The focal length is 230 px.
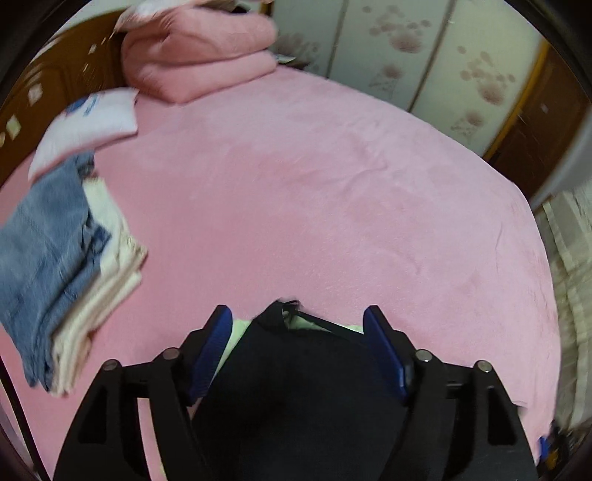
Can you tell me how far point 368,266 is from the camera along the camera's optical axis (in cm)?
38.0

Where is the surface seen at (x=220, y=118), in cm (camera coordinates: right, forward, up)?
(-23.6, 60.5, 41.7)

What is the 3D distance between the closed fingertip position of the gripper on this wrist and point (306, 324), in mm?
182

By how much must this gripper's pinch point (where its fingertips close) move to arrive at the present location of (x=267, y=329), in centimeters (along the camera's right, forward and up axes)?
(-3.7, 15.7, -6.9)

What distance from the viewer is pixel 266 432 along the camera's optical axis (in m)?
0.210

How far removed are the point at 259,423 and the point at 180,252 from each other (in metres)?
0.281

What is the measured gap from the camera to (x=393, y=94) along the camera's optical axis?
1.306m

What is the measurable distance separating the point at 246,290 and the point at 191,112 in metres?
0.675

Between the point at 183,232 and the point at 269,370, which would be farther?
the point at 183,232

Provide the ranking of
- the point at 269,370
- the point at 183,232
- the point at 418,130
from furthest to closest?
the point at 418,130 > the point at 183,232 > the point at 269,370

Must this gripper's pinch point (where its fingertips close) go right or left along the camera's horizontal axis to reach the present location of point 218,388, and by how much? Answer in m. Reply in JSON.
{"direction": "left", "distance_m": 0.094}

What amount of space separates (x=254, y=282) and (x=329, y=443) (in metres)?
0.254

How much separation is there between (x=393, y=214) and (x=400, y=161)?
0.270 meters

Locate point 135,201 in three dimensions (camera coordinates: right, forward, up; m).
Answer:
(-0.331, 0.380, 0.103)

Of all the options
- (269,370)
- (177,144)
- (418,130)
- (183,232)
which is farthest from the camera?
(418,130)

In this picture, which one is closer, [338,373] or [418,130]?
[338,373]

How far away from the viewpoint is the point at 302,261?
0.365 m

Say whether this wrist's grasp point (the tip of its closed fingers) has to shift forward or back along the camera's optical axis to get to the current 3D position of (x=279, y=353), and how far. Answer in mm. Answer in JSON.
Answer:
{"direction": "forward", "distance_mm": 140}

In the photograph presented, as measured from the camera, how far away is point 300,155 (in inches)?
21.07

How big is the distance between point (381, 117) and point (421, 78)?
0.860 m

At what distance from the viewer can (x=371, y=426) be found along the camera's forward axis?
0.735ft

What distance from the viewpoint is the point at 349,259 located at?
382 mm

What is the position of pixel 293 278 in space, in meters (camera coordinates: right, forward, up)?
(-0.002, 0.347, -0.042)

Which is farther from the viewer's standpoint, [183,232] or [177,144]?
[177,144]

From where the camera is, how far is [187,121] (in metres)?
0.579

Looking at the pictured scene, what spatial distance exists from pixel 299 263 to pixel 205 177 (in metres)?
0.276

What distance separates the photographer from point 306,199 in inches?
17.58
